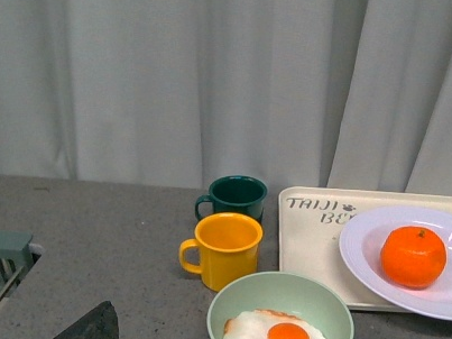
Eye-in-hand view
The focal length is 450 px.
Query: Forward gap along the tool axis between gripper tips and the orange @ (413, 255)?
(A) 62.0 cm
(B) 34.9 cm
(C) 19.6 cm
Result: B
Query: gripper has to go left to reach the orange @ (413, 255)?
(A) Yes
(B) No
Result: B
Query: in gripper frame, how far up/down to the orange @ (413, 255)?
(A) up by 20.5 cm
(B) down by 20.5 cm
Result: B
